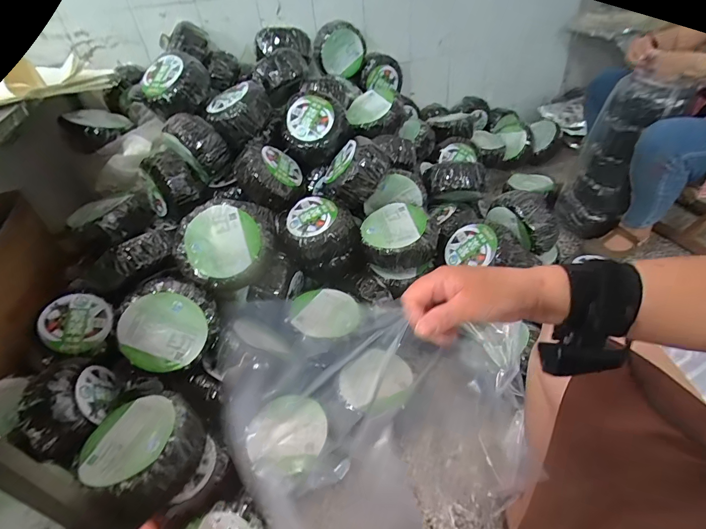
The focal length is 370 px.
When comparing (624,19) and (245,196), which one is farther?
(624,19)

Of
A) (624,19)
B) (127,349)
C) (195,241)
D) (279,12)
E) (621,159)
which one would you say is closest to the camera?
(127,349)

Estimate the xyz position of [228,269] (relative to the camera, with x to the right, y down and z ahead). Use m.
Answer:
(-0.273, 0.011, 0.824)

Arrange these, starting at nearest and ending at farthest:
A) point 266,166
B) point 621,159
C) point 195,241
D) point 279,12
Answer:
point 195,241 < point 266,166 < point 621,159 < point 279,12

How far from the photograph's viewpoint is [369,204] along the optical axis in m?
1.12

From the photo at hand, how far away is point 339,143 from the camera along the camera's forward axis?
3.462ft

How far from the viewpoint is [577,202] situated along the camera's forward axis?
1.29m

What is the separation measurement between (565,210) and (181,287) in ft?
4.03

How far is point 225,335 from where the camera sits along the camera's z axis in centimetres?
81.9

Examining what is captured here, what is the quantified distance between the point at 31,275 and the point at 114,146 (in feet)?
1.33

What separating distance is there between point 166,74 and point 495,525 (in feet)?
4.23

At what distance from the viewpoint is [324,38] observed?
131.0 cm

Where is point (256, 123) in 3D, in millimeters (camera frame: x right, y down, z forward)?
(-267, -390, 1040)

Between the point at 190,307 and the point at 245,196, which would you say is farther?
the point at 245,196

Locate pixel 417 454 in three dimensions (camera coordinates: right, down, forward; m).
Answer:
(0.138, 0.406, 0.798)

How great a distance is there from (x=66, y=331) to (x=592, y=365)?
97.9cm

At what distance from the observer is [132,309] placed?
28.83 inches

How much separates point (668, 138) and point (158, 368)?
4.106ft

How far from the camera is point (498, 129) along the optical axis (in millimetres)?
1790

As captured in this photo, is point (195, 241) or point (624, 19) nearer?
point (195, 241)

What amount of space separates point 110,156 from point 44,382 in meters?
0.64

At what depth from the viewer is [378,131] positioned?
1.19 metres

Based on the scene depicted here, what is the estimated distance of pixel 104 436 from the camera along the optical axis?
0.67 meters
